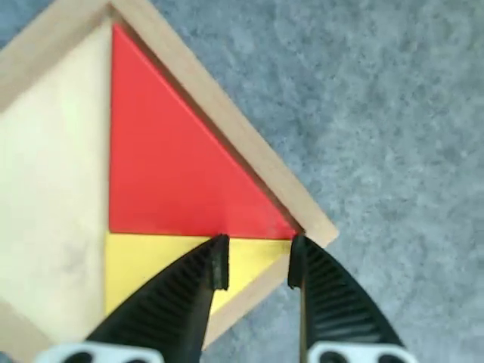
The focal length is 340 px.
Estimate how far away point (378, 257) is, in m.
0.143
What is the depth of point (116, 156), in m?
0.119
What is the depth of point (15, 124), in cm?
11.4
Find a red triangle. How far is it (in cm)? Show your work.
Position in the image: (177, 183)
Edges: (109, 212), (207, 127)
Size in the image = sqrt((207 - 109)^2 + (212 - 127)^2) = 130 px
True size ≈ 4.6 cm
Depth = focal length * true size / size in the image = 340 * 4.6 / 130 = 12.0 cm
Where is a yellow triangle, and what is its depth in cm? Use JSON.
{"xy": [137, 257], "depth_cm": 12.5}
